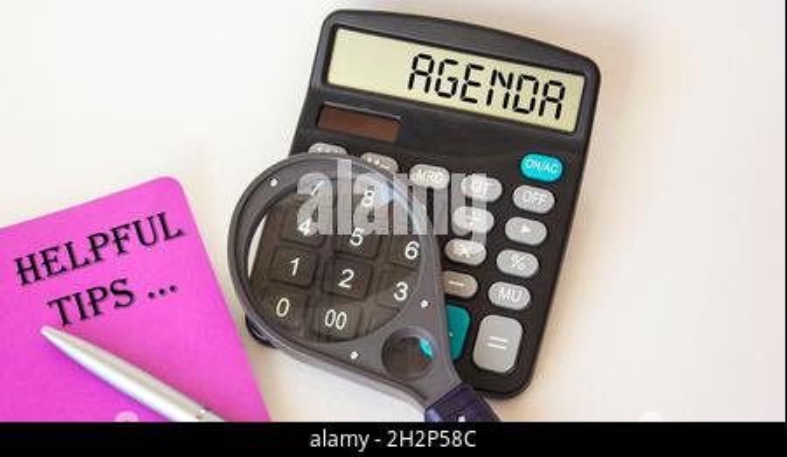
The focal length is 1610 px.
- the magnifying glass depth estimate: 67.3 centimetres
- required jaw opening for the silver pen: 1.1 centimetres
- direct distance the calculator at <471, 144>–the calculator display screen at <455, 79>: 3.1 centimetres
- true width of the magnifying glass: 8.3 centimetres
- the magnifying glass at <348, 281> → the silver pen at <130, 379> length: 9.9 centimetres
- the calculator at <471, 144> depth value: 71.0 centimetres
